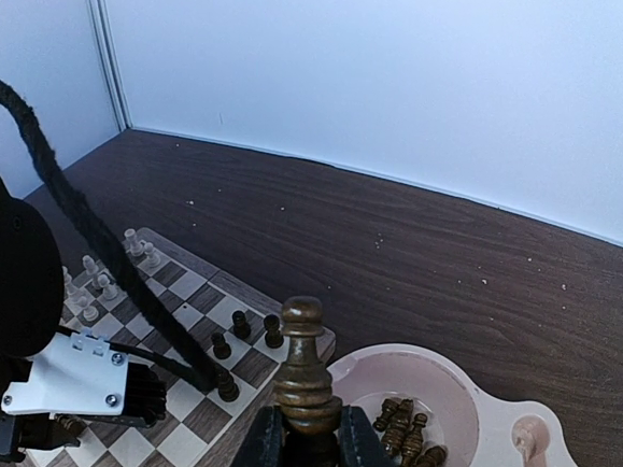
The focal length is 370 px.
**what is distance of the surface at [442, 315] to the camera
No need to be exact.**
36 cm.

**I'm trying to tell which is farther from the camera, the surface at [313, 421] or the surface at [111, 231].**
The surface at [111, 231].

**Check whether the distance from the camera to the surface at [138, 115] is below 40 cm.**
No.

**Report the depth value at the surface at [240, 107]. No need to be exact.**
64 cm.

